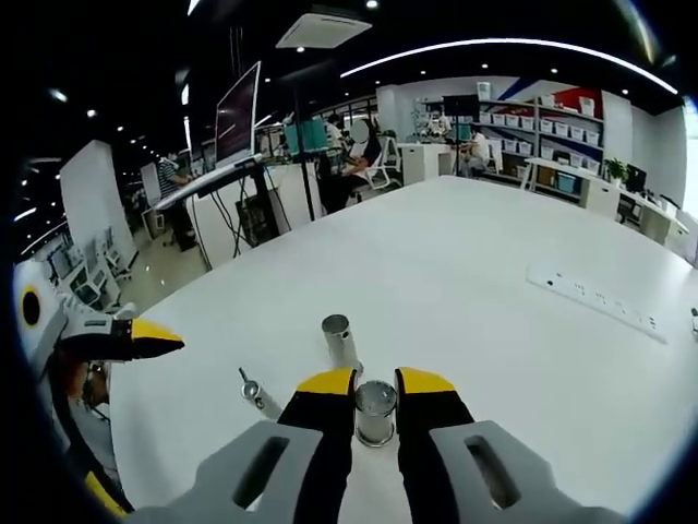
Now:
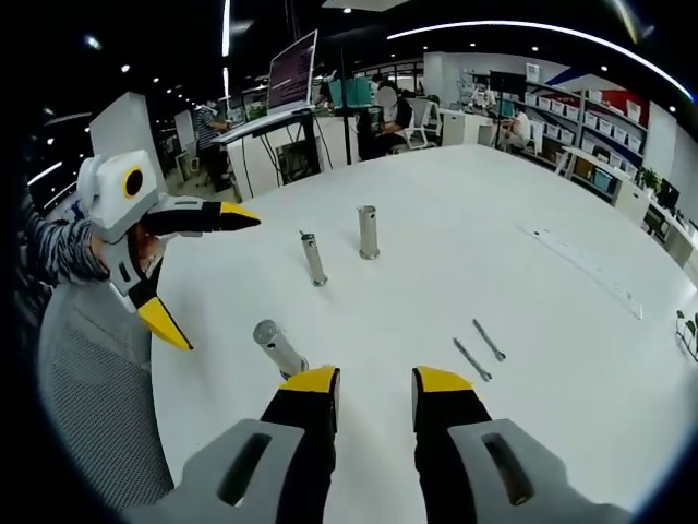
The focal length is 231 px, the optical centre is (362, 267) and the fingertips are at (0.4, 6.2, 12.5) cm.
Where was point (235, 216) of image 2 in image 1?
[150, 341]
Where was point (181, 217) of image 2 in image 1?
[95, 342]
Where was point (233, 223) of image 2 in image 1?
[152, 348]
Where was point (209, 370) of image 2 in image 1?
out of view
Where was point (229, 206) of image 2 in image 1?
[141, 329]
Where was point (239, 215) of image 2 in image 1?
[154, 339]
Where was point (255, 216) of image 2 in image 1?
[175, 337]
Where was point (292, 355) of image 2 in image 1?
out of view
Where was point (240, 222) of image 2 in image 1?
[159, 346]
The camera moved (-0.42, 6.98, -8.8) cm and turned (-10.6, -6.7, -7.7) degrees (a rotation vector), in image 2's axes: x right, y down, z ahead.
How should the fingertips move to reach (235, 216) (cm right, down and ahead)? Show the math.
Same point in image 1: (150, 341)
Lens distortion: too large to triangulate
Depth by eye ≈ 21.3 cm
Right of the camera ≈ -13.5 cm
Down from the camera ≈ -5.3 cm
Offset = (right, down, depth) - fingertips = (-13.5, -5.3, 21.3) - (0.4, 6.2, 12.5) = (-13.9, -11.5, 8.8) cm
Between the fingers? no
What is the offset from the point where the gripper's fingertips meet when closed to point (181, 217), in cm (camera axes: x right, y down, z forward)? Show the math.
Same point in image 1: (95, 342)
Lens distortion: too large to triangulate
Depth by eye ≈ 17.9 cm
Right of the camera ≈ -18.6 cm
Down from the camera ≈ -5.1 cm
Offset = (right, down, depth) - fingertips = (-18.6, -5.1, 17.9) - (0.4, 6.2, 12.5) = (-19.0, -11.3, 5.4) cm
Between the fingers? no
